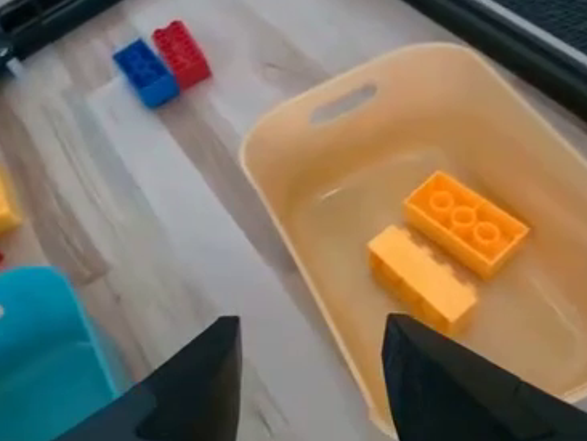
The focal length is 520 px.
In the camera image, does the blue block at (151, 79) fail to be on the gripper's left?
No
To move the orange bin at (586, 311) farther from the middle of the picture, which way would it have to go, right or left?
Right
